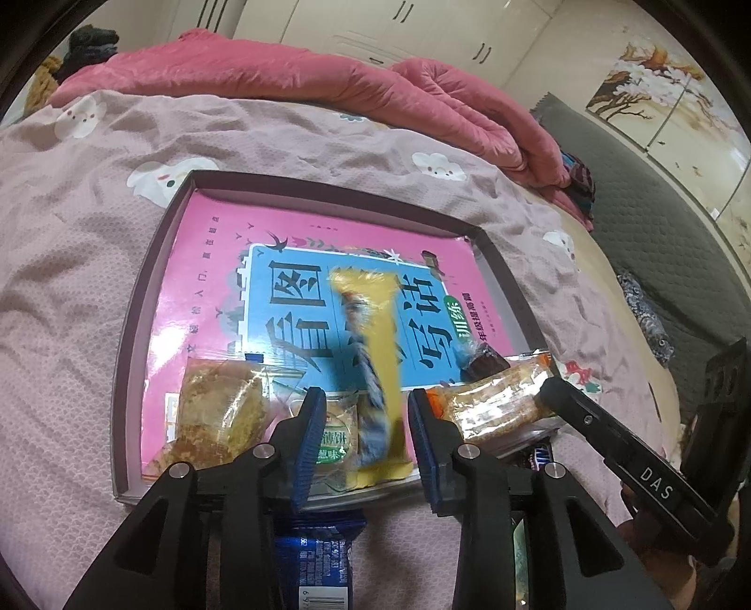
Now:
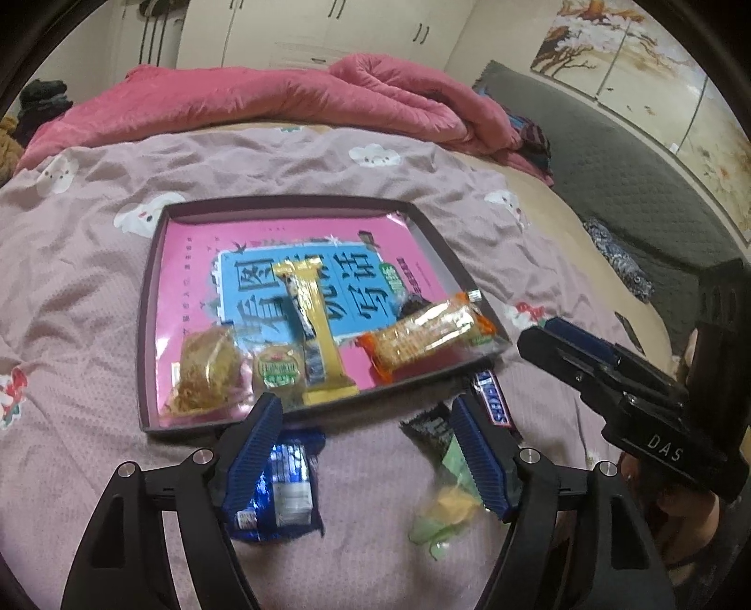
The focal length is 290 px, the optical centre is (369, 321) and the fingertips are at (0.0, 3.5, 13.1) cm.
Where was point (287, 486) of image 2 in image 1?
[318, 590]
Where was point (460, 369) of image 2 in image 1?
[527, 447]
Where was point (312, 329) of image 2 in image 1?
[374, 375]
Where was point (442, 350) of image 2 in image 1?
[520, 427]
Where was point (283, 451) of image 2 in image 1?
[317, 549]
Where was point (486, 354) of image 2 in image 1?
[550, 429]
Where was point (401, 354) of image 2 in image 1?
[476, 428]
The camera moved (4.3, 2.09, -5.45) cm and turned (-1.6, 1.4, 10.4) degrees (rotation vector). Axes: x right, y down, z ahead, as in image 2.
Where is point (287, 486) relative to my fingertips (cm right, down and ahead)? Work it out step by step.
In image 1: (318, 590)
Lens distortion: too large to triangulate
Estimated depth ≈ 13.8 cm
Right of the camera ≈ -4.6 cm
Down from the camera ≈ 9.2 cm
From the fingertips = (right, down, depth) - fingertips = (-4.6, 9.2, 13.8) - (0.0, 3.5, 13.1) = (-4.6, 5.7, 0.7) cm
Between the fingers? no
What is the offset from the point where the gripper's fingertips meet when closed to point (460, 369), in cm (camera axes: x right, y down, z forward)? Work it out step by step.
In image 1: (527, 447)
Lens distortion: too large to triangulate
Estimated depth ≈ 22.5 cm
Right of the camera ≈ 7.4 cm
Down from the camera ≈ 3.9 cm
From the fingertips = (right, down, depth) - fingertips = (7.4, 3.9, 22.5) - (0.0, 3.5, 13.1) = (7.4, 0.4, 9.4) cm
Between the fingers? no
